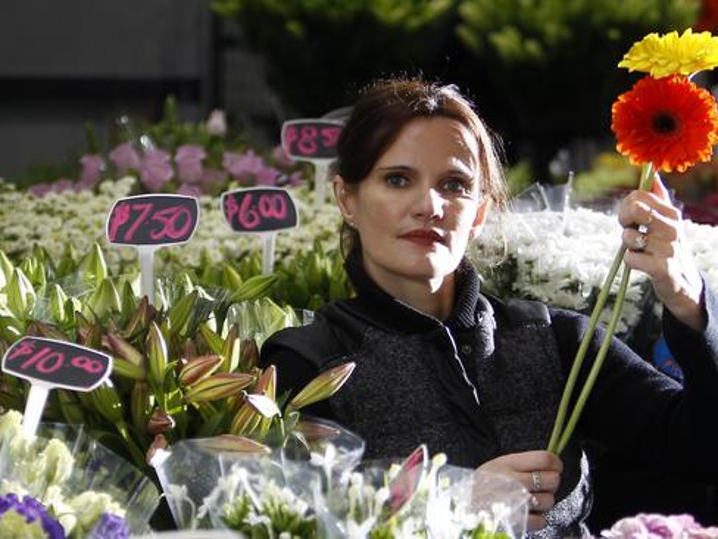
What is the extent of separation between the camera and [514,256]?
4795 millimetres

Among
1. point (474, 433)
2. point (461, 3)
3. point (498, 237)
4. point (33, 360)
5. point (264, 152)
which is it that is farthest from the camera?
point (461, 3)

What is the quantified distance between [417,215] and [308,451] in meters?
0.64

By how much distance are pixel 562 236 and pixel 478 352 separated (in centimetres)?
113

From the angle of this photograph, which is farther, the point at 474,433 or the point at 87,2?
the point at 87,2

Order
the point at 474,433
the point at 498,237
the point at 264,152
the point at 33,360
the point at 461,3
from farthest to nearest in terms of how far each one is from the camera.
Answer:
1. the point at 461,3
2. the point at 264,152
3. the point at 498,237
4. the point at 474,433
5. the point at 33,360

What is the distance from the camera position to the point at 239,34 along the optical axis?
40.8 feet

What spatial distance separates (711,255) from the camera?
4.79 metres

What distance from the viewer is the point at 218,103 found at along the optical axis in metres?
12.4

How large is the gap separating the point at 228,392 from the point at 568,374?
0.75m

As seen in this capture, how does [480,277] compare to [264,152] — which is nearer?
[480,277]

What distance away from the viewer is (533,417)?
384 centimetres

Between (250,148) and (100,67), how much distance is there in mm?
4851

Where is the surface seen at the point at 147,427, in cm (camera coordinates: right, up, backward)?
(-27, -20, -337)

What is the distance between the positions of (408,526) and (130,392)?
0.75m

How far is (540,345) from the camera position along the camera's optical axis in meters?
3.91

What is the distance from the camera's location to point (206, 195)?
21.3 feet

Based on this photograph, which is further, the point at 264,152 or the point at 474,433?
the point at 264,152

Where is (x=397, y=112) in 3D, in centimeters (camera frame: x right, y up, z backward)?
(6, 23, -385)

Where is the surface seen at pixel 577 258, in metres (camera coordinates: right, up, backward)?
(0.40, 0.02, -4.71)

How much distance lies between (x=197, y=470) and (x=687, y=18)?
23.2 ft

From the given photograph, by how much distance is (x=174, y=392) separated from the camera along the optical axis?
11.2 feet

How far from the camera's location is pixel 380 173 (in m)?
3.85
